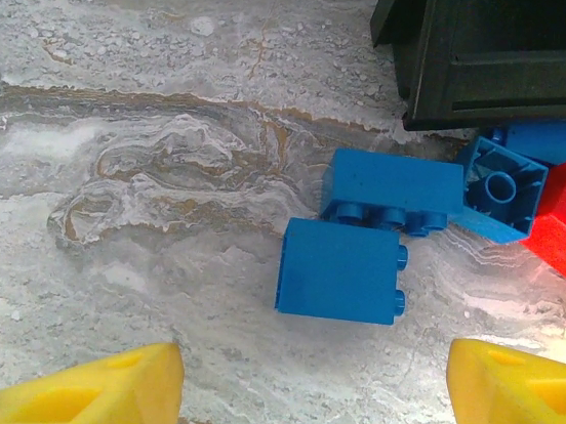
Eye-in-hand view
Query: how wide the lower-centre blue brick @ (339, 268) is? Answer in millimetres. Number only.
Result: 39
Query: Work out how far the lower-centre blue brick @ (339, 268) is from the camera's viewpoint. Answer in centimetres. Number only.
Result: 13.4
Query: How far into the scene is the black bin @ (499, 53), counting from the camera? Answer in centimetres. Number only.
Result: 14.5
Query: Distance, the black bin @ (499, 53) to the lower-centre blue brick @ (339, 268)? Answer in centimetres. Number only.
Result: 9.8
